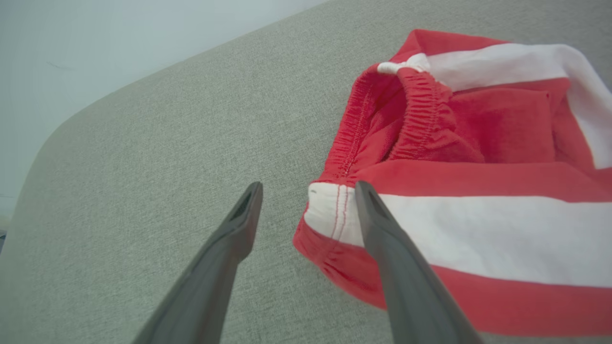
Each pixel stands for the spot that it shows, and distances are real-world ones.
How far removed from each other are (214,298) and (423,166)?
0.12 metres

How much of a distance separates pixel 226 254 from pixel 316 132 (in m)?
0.14

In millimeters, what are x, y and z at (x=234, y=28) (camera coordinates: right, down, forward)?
(-140, -304, 444)

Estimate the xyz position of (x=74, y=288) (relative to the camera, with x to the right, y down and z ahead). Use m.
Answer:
(-0.196, 0.090, 0.184)

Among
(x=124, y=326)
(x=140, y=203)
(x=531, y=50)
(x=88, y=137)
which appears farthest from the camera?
(x=88, y=137)

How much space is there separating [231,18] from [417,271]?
0.53 metres

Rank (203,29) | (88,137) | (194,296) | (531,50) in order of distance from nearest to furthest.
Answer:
1. (194,296)
2. (531,50)
3. (88,137)
4. (203,29)

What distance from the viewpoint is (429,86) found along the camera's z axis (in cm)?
13.4

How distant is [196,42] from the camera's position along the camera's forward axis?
1.448 feet

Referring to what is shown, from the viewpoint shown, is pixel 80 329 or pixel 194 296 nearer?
pixel 194 296

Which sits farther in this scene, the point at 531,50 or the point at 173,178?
the point at 173,178

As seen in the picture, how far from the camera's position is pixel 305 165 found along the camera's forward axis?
0.18 m

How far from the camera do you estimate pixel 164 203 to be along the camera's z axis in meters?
0.20

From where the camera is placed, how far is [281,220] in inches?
6.64

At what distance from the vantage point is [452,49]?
0.15 metres

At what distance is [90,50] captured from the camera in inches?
15.48

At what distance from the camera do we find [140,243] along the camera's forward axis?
0.609 feet

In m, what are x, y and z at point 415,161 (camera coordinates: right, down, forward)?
(0.061, -0.012, 0.129)

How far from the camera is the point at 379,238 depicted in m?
0.08

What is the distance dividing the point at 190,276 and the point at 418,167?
0.390 feet

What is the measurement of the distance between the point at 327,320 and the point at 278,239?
6.0 centimetres

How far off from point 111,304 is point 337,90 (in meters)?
0.26

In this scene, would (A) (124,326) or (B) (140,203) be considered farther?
(B) (140,203)
